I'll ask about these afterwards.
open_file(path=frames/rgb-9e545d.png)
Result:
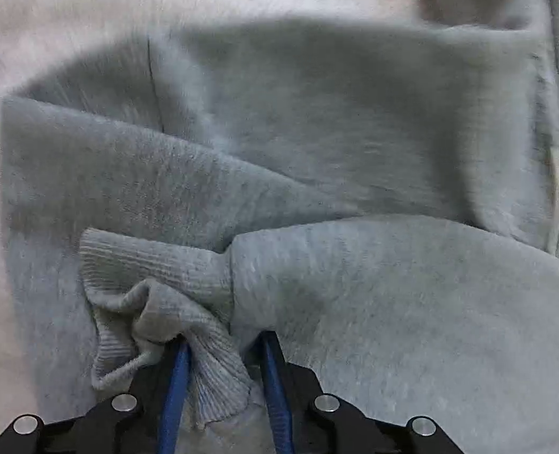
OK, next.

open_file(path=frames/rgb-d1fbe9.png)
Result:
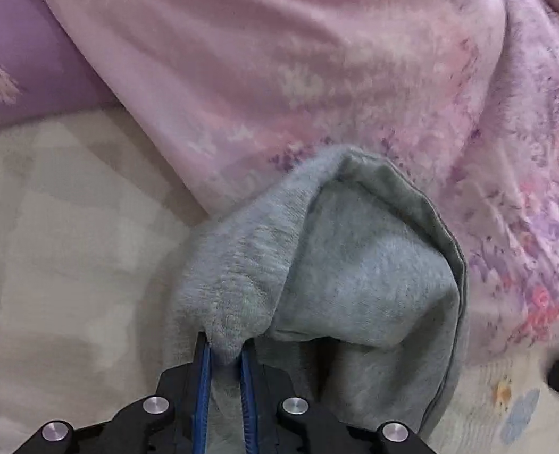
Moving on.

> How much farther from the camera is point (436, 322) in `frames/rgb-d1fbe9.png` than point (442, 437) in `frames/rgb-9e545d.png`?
8.2 centimeters
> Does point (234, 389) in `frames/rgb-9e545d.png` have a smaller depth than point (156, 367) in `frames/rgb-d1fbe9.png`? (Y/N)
Y
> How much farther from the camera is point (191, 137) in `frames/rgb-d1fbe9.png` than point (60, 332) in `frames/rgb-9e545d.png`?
5.9 centimeters
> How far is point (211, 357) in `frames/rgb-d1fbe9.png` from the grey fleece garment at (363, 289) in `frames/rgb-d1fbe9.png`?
6.8 centimeters
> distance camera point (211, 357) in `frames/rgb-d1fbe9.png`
10.4 centimeters
